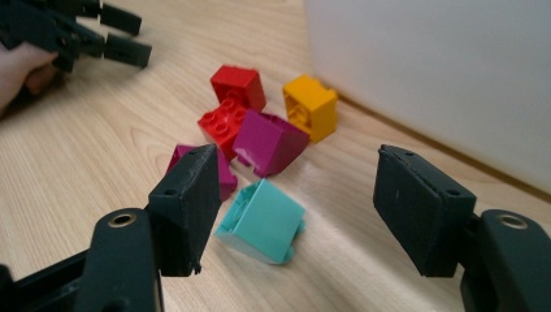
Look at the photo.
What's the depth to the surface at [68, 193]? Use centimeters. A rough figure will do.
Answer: 20
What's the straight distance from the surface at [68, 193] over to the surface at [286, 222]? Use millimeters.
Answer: 168
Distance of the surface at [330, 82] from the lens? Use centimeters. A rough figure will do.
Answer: 20
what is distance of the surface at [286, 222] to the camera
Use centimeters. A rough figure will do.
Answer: 14
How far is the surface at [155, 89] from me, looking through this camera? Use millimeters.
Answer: 263
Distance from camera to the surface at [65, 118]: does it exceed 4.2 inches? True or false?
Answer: True
